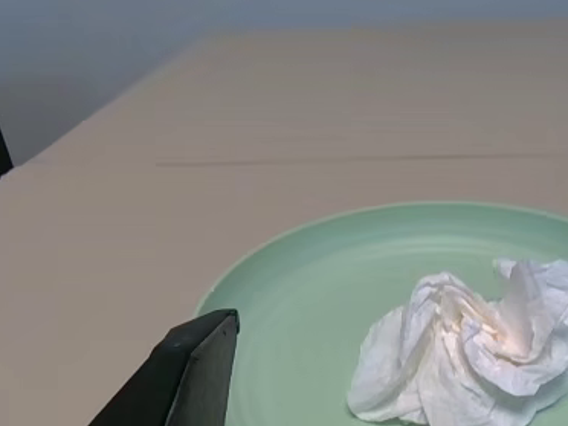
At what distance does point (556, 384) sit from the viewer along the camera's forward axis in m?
0.187

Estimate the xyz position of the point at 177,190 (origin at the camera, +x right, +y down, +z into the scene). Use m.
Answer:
(-0.072, -0.015, 0.432)

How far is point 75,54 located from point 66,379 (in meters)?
1.365

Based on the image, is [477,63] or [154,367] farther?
[477,63]

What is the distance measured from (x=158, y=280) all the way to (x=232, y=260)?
4.0 centimetres

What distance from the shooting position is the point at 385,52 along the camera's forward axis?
797 mm

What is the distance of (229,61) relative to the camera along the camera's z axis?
823mm

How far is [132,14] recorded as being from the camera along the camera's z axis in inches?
55.87

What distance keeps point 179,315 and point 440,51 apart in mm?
600

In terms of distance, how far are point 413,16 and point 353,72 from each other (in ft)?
2.205

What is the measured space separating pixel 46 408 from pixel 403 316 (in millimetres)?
144

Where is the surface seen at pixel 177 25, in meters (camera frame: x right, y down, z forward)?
(-0.230, -0.414, 1.408)

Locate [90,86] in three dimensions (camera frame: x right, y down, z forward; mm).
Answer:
(-452, -297, 1514)

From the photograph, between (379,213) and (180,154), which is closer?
(379,213)

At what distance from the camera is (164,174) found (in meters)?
0.464

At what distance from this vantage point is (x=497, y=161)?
42.0cm

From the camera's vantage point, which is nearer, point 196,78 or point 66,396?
point 66,396

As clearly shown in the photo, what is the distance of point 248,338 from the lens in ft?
0.758

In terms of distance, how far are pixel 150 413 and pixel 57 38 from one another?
154.0cm

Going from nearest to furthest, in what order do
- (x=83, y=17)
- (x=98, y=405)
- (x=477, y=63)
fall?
(x=98, y=405) → (x=477, y=63) → (x=83, y=17)

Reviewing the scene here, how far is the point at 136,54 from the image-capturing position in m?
1.458

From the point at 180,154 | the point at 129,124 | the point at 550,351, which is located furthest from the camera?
the point at 129,124

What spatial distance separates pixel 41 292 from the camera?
0.321m
